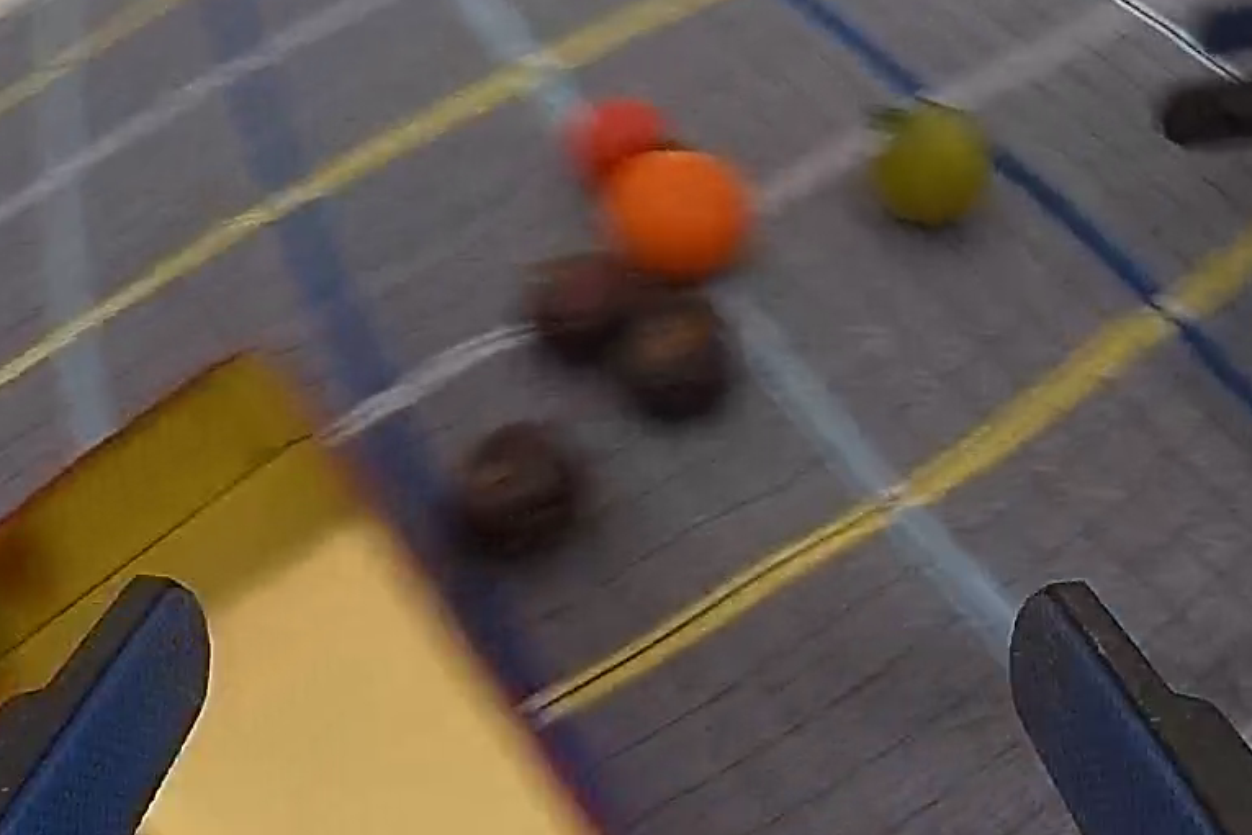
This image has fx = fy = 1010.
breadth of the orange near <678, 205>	5 centimeters.
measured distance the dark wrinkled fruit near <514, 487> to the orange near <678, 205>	10 centimeters.
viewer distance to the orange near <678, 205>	30 centimeters.
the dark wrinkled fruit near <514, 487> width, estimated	3 centimeters.
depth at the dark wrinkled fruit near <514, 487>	26 centimeters.
